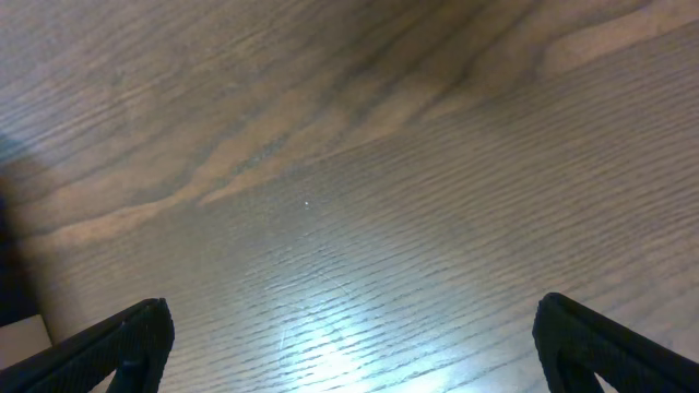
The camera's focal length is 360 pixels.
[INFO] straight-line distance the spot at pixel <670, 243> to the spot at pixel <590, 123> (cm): 7.8
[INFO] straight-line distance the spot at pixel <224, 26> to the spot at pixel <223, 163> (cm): 8.6
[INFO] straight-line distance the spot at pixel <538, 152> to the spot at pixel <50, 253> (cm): 33.4
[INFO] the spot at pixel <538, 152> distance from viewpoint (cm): 19.8
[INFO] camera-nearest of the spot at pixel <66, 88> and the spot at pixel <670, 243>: spot at pixel <670, 243>
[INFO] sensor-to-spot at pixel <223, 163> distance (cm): 22.9
